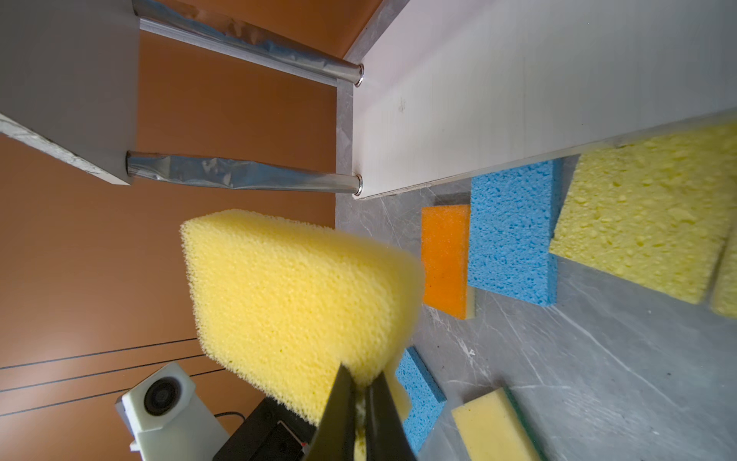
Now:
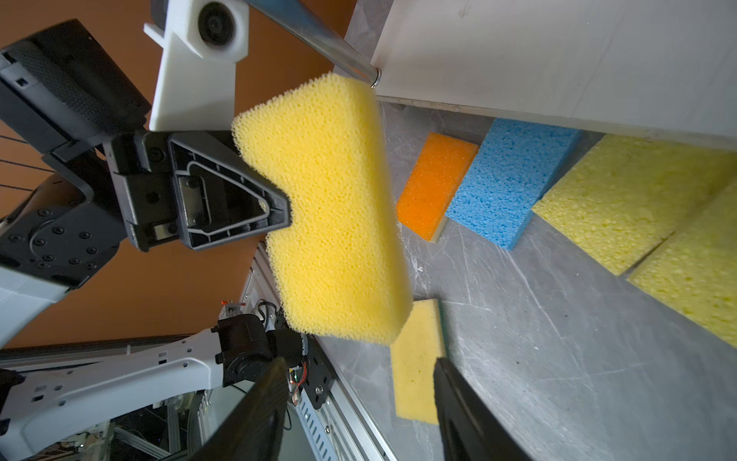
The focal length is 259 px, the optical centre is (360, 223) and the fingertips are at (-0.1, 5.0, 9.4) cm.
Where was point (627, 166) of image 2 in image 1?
[625, 170]
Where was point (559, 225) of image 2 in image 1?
[589, 260]
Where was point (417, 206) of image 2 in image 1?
[438, 284]
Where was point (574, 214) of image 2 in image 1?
[597, 242]
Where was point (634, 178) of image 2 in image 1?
[641, 180]
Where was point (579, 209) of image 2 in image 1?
[599, 234]
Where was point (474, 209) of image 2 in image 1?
[493, 269]
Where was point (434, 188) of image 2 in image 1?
[446, 260]
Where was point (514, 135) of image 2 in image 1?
[496, 182]
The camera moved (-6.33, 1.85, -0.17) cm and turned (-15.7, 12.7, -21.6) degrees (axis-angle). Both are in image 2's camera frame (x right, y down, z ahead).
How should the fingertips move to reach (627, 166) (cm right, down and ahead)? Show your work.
In image 1: (625, 170)
Lens distortion: small
Without the rotation = (625, 170) rotated by (15.7, -12.7, 21.6) degrees = (548, 190)
Parallax in x = 548 - 627 = -79 px
Pixels from centre = 548 - 360 = 188 px
Depth = (focal length * move right - pixels from centre * move ahead) / parallax = (259 * (-6.33) - 188 * (-0.17)) / (-79) = (-1639.47 - (-31.96)) / (-79) = -1607.51 / (-79) = 20.3 cm
Right of the camera ≈ 21.1 cm
Down from the camera ≈ -4.2 cm
Offset = (right, down, depth) - fingertips = (21.1, -4.2, 20.3) - (-0.1, 5.0, 9.4) = (21.2, -9.2, 10.9) cm
If I closed now, would that point be between the fingertips? no
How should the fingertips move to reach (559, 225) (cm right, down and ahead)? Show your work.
In image 1: (589, 260)
Lens distortion: small
Without the rotation = (589, 260) rotated by (15.7, -12.7, 21.6) degrees = (486, 248)
Parallax in x = 486 - 559 = -73 px
Pixels from centre = 486 - 360 = 126 px
Depth = (focal length * move right - pixels from centre * move ahead) / parallax = (259 * (-6.33) - 126 * (-0.17)) / (-73) = (-1639.47 - (-21.42)) / (-73) = -1618.05 / (-73) = 22.2 cm
Right of the camera = (x - centre x) * depth / focal length = (559 - 360) * 22.2 / 259 = 17.1 cm
Down from the camera = (y - centre y) * depth / focal length = (225 - 223) * 22.2 / 259 = 0.2 cm
Offset = (right, down, depth) - fingertips = (17.1, 0.2, 22.2) - (-0.1, 5.0, 9.4) = (17.2, -4.8, 12.8) cm
If I closed now, would that point be between the fingertips? no
